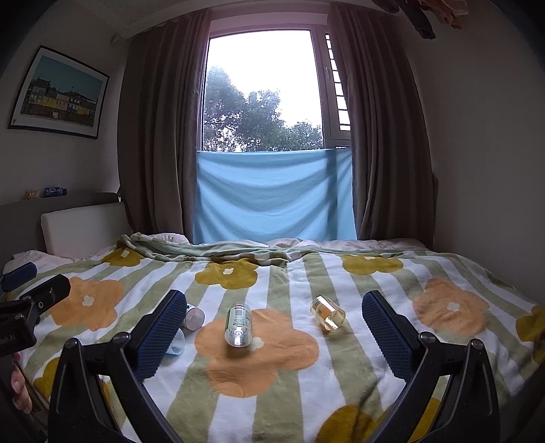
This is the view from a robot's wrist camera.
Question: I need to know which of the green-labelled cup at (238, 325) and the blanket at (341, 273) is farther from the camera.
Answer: blanket

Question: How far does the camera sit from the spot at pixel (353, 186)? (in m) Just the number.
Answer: 1.208

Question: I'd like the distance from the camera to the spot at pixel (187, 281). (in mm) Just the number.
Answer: 704

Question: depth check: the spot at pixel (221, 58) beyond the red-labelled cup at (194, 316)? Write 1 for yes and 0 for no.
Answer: 1

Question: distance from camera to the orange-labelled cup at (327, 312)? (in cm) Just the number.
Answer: 43.9

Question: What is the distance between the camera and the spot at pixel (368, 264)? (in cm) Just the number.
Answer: 69.9

